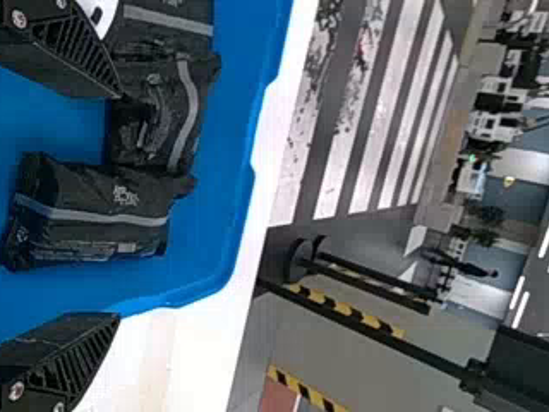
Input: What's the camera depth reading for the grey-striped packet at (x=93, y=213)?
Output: ~24.5 centimetres
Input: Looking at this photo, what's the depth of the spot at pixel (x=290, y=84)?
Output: ~49.9 centimetres
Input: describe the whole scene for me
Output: a few black packets with grey stripes lie on a bright blue surface with a white edge, with black gripper fingers reaching in from the side. beyond it there's a big indoor space that appears turned sideways, with striped flooring, yellow and black markings, desks and some plants.
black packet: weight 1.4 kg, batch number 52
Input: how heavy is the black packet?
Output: the black packet weighs 1.4 kg.
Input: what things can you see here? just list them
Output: black packets, a blue surface, black gripper fingers, yellow and black striped tape, desks, plants
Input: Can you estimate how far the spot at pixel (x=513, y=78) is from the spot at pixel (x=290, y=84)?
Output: ~939.2 centimetres
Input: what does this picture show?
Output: it shows a gripper over black packets on a blue surface, with a large indoor workspace in the background.
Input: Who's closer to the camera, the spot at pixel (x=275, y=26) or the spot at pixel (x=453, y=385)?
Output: the spot at pixel (x=275, y=26)
